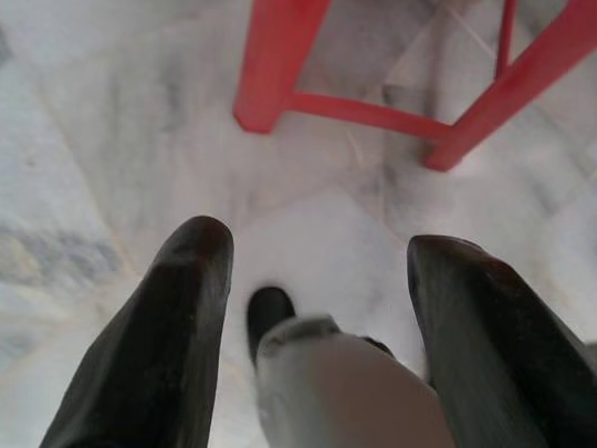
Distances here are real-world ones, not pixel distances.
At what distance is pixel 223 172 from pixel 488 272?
0.578 metres

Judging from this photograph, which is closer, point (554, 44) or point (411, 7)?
point (554, 44)

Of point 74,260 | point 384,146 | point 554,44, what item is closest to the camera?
point 554,44

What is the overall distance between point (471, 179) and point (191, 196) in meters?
0.410

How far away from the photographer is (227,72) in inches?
25.23

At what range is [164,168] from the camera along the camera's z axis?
24.52 inches

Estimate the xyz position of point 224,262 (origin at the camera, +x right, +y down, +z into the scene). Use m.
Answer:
(-0.015, 0.008, 0.093)

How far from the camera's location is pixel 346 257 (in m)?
0.644

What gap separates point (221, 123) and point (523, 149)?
1.494ft

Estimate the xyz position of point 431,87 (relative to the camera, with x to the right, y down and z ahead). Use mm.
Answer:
(200, -205, 678)

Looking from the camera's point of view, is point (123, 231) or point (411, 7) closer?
point (123, 231)

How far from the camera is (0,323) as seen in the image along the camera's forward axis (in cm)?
58.4

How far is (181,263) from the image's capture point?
0.244 feet

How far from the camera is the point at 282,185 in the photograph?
0.640 meters

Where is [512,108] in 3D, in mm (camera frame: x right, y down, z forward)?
(217, -117, 458)

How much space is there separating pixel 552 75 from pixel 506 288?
38.7 cm

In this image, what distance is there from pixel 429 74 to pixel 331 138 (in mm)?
184

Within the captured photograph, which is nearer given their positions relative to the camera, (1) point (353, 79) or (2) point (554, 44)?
(2) point (554, 44)

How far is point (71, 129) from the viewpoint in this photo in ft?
2.013

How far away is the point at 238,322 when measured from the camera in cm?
62.0

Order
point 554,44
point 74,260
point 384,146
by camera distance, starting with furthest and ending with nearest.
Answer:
point 384,146
point 74,260
point 554,44

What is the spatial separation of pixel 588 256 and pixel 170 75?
2.219 feet

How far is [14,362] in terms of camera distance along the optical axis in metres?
0.583
